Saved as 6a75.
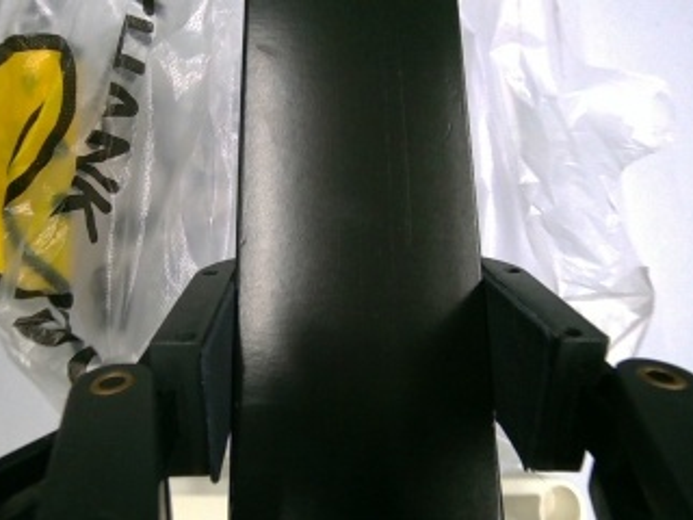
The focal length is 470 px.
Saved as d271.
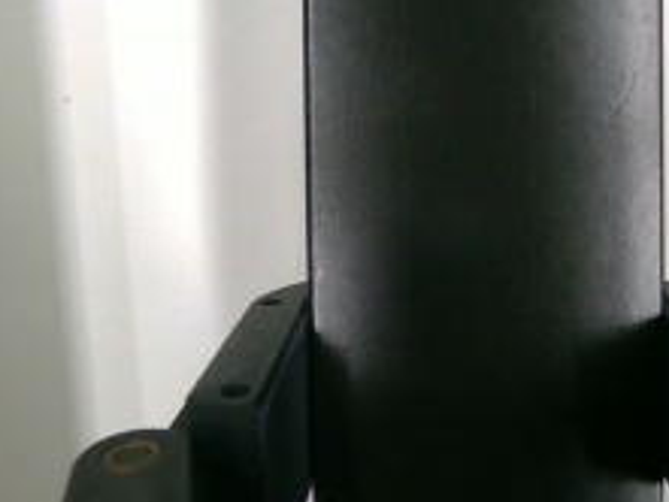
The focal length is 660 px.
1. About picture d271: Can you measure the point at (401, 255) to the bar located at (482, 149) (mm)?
Around 16 mm.
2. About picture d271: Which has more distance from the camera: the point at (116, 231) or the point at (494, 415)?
The point at (116, 231) lies farther out.
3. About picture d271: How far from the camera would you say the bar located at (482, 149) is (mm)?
The bar located at (482, 149) sits about 76 mm away.
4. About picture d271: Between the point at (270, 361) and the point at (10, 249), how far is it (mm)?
My estimate is 90 mm.
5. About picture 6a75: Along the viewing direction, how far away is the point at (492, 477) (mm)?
The depth is 78 mm.
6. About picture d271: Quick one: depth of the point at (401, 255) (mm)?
I'd estimate 77 mm.
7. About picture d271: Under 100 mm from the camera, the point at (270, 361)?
Yes.
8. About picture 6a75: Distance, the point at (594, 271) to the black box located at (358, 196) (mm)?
Roughly 208 mm in a straight line.
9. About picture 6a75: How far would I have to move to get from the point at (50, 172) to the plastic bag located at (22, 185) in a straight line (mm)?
Around 12 mm, point to point.
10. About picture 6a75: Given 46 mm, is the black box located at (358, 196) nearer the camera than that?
No.
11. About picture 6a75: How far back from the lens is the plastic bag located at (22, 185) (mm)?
It's roughly 167 mm from the lens.
